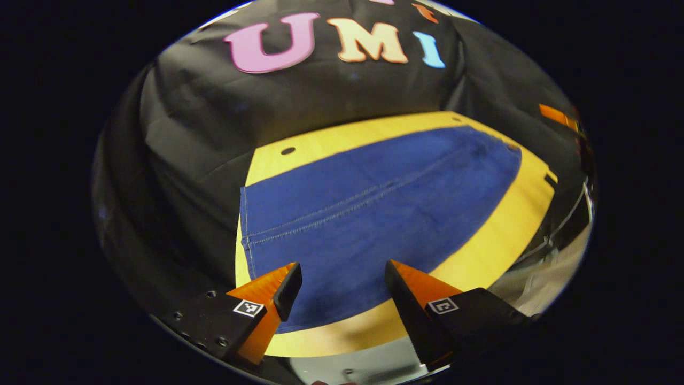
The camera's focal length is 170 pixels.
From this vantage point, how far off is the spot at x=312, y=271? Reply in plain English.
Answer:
Estimated at 21.6 cm.
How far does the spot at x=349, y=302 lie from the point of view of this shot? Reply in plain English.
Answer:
That's 17.5 cm.
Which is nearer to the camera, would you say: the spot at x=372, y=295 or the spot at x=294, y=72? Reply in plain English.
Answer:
Going with the spot at x=372, y=295.
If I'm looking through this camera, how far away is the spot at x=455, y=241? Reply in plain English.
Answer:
Close to 21.0 cm.
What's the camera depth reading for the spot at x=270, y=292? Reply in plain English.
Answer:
Around 8.5 cm.
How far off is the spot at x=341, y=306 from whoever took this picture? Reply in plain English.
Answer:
Its depth is about 17.2 cm.
